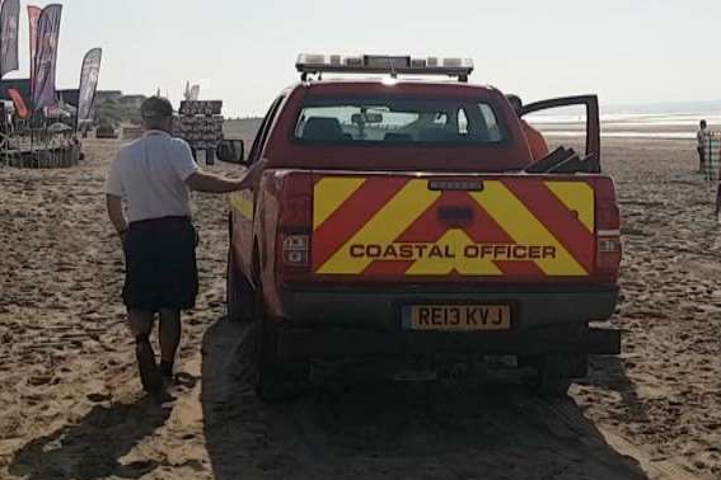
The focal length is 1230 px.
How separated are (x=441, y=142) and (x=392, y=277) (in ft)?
6.88

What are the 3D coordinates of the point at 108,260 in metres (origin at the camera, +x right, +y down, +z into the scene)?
(-2.72, 0.23, 13.32)

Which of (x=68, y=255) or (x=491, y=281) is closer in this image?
(x=491, y=281)

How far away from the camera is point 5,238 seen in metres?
15.1

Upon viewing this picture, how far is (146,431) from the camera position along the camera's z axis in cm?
649

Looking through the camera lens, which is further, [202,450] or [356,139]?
[356,139]

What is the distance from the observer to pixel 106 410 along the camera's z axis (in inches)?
272

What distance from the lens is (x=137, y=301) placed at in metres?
7.12

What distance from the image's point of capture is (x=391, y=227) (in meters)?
6.09

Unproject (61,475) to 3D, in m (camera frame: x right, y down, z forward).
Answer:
(-1.37, 1.08, 5.67)

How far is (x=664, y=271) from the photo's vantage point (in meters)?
12.4

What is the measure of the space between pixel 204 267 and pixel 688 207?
10.2 meters

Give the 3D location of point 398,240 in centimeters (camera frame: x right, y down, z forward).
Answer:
(19, 0, 609)

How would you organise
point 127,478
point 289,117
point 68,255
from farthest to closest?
point 68,255 > point 289,117 > point 127,478

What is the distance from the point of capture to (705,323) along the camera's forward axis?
9586 mm

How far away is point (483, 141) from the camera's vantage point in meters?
8.02

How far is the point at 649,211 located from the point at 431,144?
1237 cm

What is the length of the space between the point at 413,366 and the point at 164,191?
1.84 metres

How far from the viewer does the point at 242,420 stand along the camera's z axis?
6.65 m

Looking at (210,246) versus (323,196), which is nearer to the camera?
(323,196)

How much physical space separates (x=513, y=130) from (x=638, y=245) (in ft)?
23.5

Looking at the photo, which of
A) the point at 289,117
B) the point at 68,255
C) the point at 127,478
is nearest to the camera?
the point at 127,478

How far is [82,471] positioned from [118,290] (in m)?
5.71
